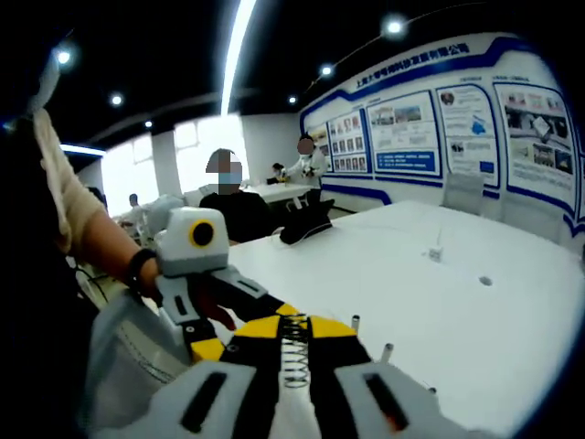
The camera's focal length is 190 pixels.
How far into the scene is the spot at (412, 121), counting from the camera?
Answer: roughly 1.80 m
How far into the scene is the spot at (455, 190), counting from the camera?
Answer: roughly 1.40 m
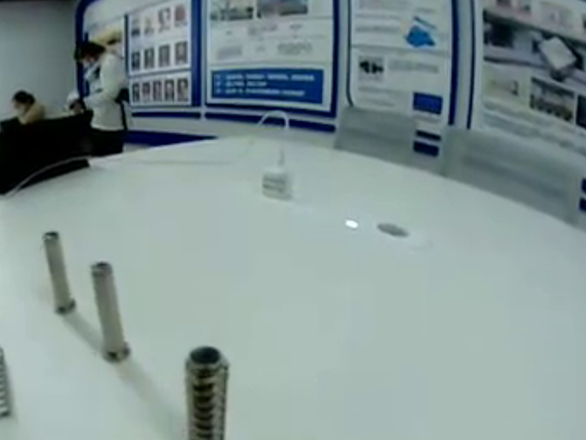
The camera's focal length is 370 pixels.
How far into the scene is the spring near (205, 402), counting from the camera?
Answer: roughly 0.11 m
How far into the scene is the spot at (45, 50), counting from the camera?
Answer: roughly 3.59 m
